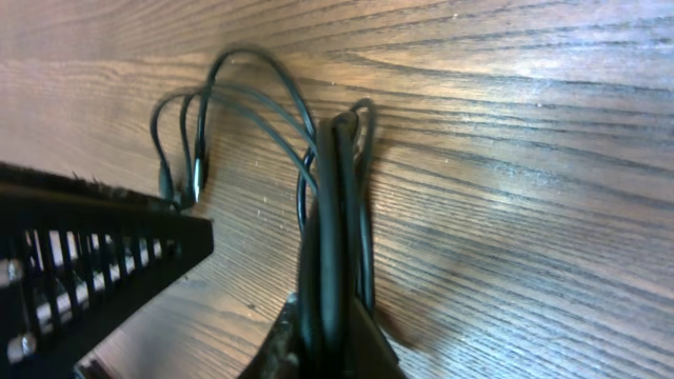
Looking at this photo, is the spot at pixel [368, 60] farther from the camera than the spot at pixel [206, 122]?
no

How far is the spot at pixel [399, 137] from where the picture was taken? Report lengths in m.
0.152 m

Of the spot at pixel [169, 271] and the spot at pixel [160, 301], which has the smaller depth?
the spot at pixel [169, 271]

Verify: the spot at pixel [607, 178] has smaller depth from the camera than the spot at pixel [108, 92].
yes

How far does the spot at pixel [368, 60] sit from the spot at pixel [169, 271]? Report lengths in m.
0.125 m

